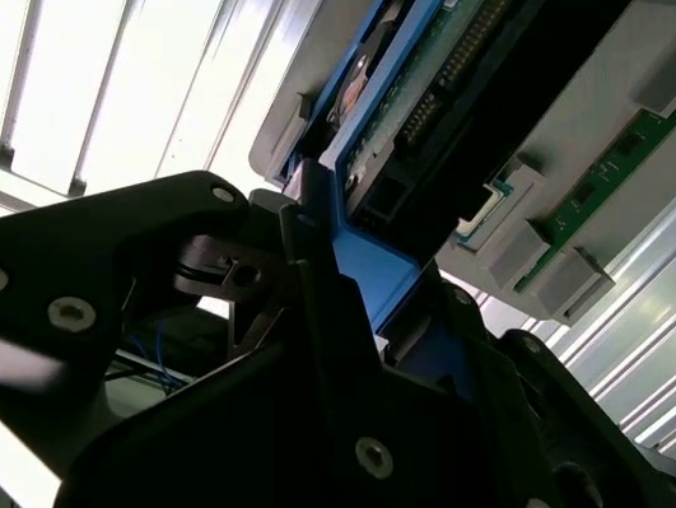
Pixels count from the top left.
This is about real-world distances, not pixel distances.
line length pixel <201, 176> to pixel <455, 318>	6 cm
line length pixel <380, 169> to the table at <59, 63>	20 cm
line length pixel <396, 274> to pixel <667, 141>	21 cm
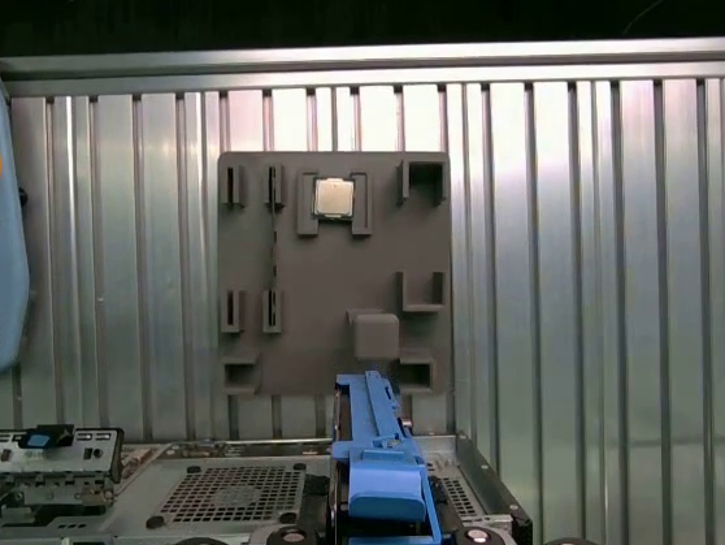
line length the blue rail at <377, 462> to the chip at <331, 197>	34 cm
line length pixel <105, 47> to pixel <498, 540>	147 cm
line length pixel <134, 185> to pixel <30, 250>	11 cm
